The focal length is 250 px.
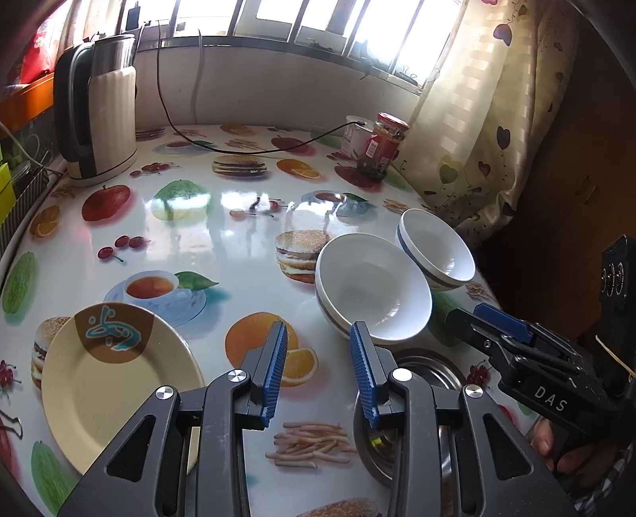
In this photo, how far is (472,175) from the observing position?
1.809 ft

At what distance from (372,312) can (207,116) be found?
21.73 inches

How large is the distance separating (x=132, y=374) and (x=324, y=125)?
651 mm

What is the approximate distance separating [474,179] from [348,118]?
39.5 cm

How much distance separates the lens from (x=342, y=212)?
359 mm

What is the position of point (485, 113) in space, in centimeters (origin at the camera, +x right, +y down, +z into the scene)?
(41.3, -37.4, 39.9)

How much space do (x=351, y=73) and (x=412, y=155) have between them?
26.9cm

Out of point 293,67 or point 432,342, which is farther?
point 293,67

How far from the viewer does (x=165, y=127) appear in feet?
1.363

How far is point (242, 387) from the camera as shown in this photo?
0.237 ft

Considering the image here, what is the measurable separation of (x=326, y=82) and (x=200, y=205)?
451 mm

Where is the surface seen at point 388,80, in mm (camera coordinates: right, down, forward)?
(196, -505, 497)

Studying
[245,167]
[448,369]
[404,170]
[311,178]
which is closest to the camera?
[448,369]

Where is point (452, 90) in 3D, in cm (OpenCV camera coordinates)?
(33.6, -43.6, 41.3)

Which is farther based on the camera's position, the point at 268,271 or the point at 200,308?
the point at 268,271

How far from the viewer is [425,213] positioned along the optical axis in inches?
11.28

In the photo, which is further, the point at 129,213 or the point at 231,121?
the point at 231,121

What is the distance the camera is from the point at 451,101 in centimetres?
43.0

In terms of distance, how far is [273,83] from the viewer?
444 millimetres

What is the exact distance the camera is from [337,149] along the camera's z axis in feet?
1.761

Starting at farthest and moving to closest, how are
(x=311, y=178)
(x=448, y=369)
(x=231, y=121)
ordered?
(x=231, y=121) > (x=311, y=178) > (x=448, y=369)

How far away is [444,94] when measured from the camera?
433mm
